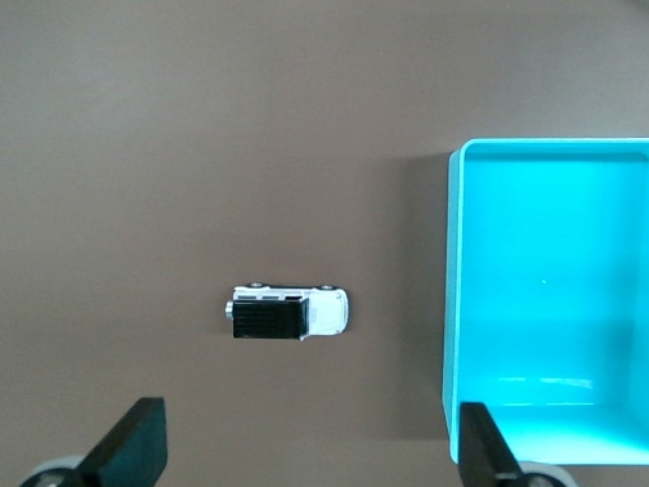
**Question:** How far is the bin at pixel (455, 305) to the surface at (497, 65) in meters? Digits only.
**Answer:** 0.263

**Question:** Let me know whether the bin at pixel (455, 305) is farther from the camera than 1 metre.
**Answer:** no

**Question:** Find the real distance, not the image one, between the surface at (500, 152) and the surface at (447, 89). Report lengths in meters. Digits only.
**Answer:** 0.091

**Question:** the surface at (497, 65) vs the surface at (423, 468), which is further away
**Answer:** surface at (423, 468)

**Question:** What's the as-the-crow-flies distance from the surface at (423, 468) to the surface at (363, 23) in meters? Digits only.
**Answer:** 0.521

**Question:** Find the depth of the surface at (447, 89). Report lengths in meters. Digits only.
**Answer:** 0.528

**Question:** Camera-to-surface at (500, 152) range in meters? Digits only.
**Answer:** 0.538

